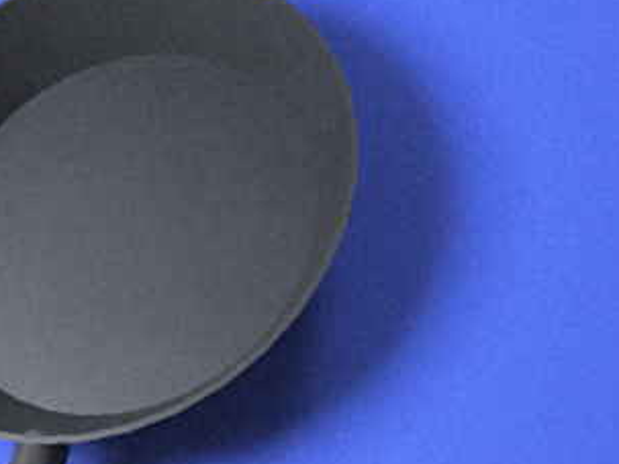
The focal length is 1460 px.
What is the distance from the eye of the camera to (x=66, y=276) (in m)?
0.665

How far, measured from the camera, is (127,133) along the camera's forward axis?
0.693m

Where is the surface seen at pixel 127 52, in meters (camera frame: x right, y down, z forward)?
(-0.090, -0.088, 0.713)

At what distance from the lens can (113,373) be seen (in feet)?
2.088

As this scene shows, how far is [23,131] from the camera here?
0.709 metres

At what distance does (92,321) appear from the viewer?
65.1 centimetres

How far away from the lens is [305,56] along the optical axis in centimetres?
65.2

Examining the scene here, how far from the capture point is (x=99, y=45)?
0.712m

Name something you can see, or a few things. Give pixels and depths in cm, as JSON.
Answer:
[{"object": "pan", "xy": [92, 227], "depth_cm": 67.4}]

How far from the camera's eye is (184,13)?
693mm
